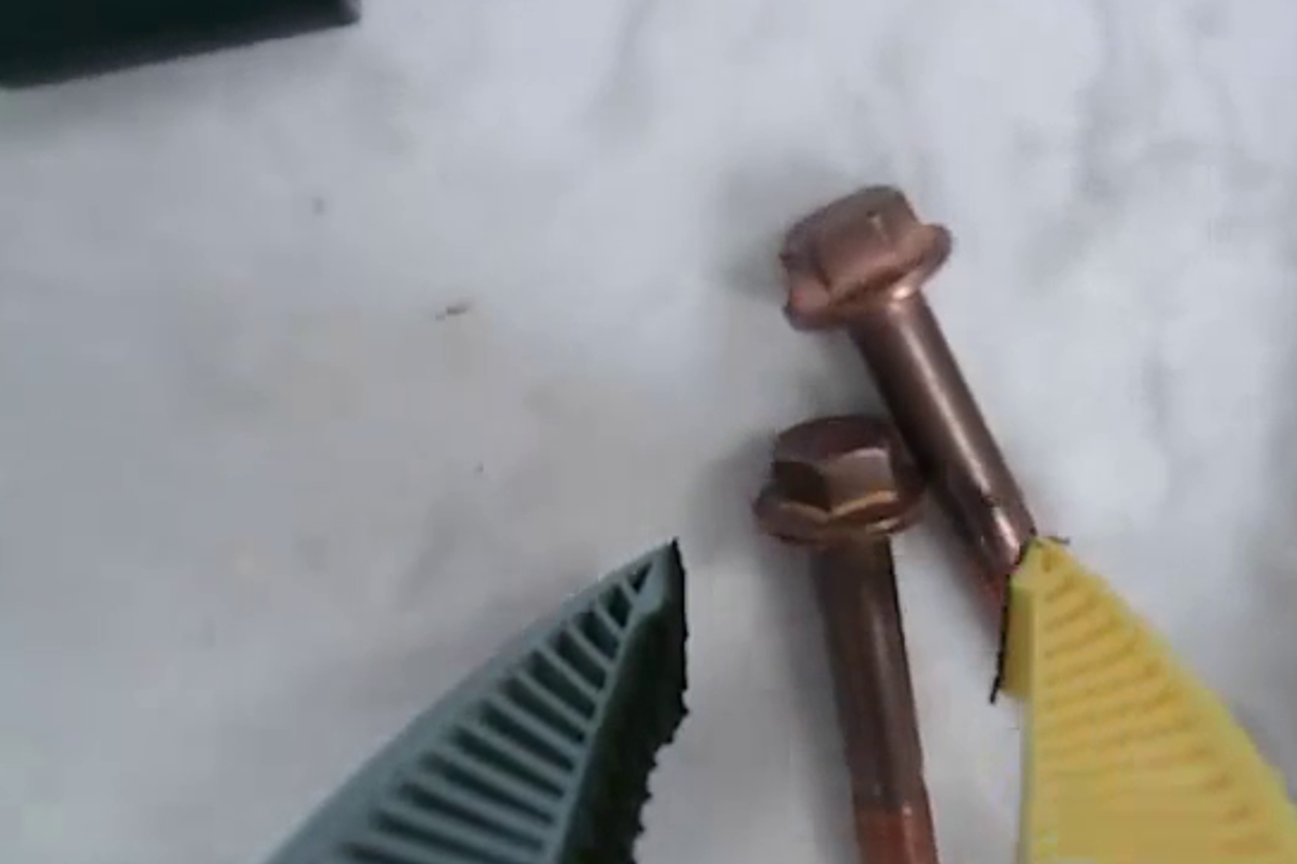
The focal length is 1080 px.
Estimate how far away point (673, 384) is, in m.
0.129
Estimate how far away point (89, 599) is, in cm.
12.3
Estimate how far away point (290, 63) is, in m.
0.118
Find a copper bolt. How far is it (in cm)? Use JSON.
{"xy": [860, 257], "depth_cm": 11.5}
